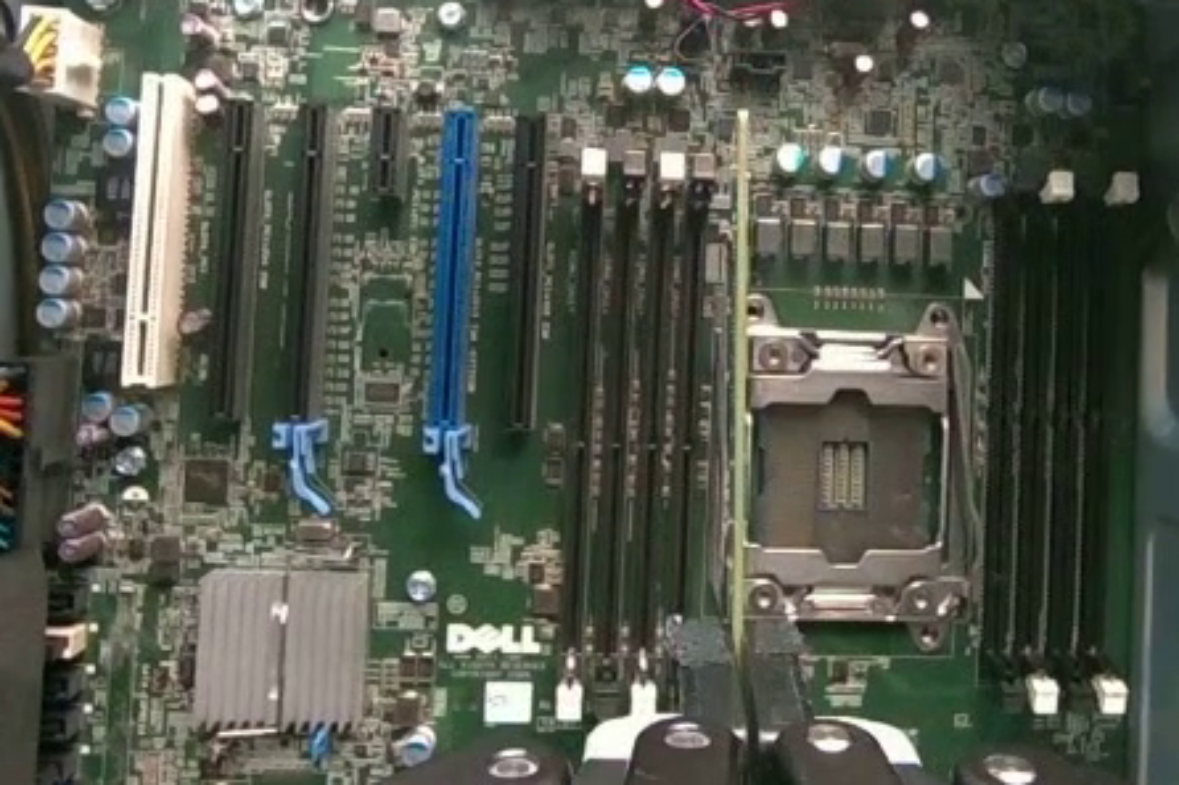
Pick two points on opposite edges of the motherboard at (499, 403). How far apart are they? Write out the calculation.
Real size ~ 30.6 cm
Edges: (87, 417), (1130, 382)
Size in pixels = sqrt((1130 - 87)**2 + (417 - 382)**2) = 1044 px
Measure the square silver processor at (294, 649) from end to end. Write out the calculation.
Real size ~ 4.6 cm
Edges: (195, 647), (364, 652)
Size in pixels = sqrt((364 - 195)**2 + (652 - 647)**2) = 169 px
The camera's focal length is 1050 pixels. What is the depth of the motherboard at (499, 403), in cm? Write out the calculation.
Distance from the camera = focal length * real size / size in pixels = 1050 * 30.6 / 1044 = 30.8 cm
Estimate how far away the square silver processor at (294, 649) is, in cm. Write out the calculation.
Distance from the camera = focal length * real size / size in pixels = 1050 * 4.6 / 169 = 28.6 cm
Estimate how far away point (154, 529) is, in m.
0.294
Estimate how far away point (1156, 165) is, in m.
0.317
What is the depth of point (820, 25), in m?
0.318
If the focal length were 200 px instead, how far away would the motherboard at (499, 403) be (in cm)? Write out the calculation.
Distance from the camera = focal length * real size / size in pixels = 200 * 30.6 / 1044 = 5.9 cm
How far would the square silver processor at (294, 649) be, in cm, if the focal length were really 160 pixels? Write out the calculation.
Distance from the camera = focal length * real size / size in pixels = 160 * 4.6 / 169 = 4.4 cm
